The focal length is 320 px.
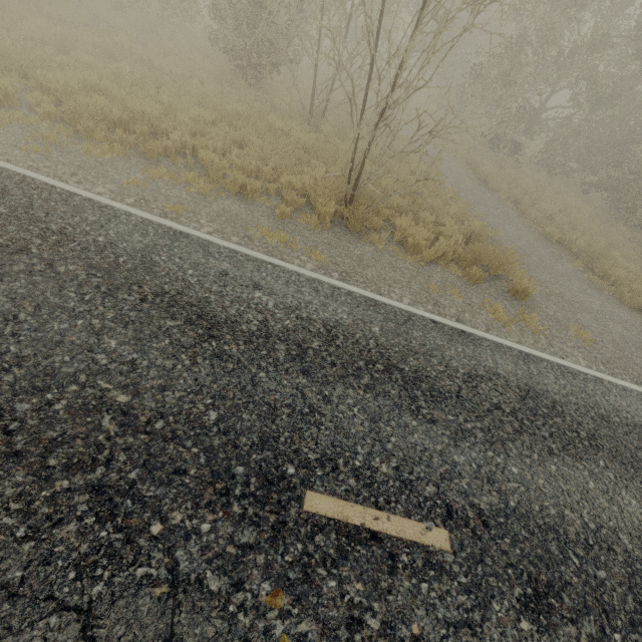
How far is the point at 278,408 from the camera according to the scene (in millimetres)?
3607

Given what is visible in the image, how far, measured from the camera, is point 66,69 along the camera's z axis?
29.8 ft

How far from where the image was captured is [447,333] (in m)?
5.67

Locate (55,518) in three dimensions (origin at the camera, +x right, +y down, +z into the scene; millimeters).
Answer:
(-2018, 1499, 2441)

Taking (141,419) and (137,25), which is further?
(137,25)

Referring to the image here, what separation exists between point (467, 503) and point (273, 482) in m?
2.16

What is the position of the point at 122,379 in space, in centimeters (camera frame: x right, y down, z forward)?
(-204, 60, 331)

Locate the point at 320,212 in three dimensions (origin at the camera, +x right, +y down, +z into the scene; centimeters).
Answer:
(-1, -246, 725)

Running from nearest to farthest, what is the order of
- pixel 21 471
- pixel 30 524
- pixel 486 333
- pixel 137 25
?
pixel 30 524
pixel 21 471
pixel 486 333
pixel 137 25

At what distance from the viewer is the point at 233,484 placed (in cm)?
295

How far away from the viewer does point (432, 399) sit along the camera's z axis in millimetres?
4406

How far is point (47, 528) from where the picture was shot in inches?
94.2

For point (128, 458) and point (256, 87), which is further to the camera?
point (256, 87)

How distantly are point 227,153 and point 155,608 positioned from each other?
28.6 ft

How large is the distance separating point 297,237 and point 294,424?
4288mm

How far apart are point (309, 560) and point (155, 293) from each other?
11.6 feet

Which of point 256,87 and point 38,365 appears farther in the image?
point 256,87

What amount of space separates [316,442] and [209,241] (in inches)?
150

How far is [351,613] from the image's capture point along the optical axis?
2.58m

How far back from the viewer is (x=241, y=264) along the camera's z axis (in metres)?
5.27

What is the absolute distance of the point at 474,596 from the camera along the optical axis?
9.57 feet

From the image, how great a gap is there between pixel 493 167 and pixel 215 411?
18921 millimetres

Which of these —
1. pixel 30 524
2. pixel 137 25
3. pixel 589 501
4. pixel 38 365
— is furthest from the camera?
pixel 137 25
